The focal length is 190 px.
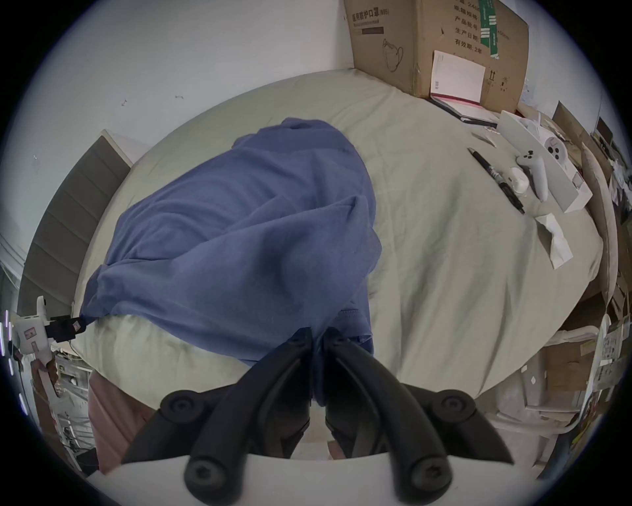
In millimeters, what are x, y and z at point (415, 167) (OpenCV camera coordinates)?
(136, -117, 215)

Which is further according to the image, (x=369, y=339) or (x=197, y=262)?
(x=197, y=262)

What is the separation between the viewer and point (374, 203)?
198 mm

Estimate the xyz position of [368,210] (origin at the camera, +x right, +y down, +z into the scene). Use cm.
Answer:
(5.6, -4.5, 19.1)

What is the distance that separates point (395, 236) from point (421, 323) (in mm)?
88

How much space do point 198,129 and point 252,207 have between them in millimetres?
599

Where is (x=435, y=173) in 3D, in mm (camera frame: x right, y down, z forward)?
(163, -109, 206)

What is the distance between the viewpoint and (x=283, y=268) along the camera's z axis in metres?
0.172

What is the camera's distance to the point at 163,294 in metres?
0.174

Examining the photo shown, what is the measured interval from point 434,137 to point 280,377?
15.01 inches

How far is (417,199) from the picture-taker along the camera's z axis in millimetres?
192

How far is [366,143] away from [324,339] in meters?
0.281

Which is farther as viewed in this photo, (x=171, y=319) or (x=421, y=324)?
(x=171, y=319)

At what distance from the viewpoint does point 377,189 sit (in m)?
0.208

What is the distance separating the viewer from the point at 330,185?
0.682 feet

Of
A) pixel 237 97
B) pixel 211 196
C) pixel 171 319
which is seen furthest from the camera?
pixel 237 97

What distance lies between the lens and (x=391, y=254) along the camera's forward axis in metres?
0.169

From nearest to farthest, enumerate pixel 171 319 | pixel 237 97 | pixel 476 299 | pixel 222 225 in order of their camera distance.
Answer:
pixel 476 299
pixel 171 319
pixel 222 225
pixel 237 97

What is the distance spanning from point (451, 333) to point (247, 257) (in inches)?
8.04

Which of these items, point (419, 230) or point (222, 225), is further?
point (222, 225)

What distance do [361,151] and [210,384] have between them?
350 mm

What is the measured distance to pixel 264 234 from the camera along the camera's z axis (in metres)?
0.182

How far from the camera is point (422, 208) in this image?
0.185m
